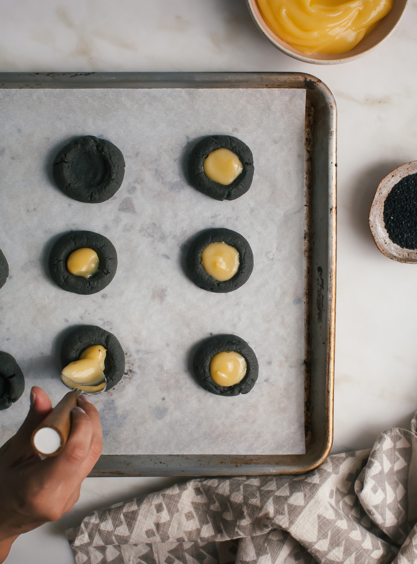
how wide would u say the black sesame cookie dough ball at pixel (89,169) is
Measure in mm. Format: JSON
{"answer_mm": 56}
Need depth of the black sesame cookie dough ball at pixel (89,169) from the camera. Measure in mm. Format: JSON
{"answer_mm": 449}
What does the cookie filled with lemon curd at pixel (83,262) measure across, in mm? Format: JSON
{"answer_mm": 52}
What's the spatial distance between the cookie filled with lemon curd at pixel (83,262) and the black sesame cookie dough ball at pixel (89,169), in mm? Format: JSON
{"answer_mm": 79}
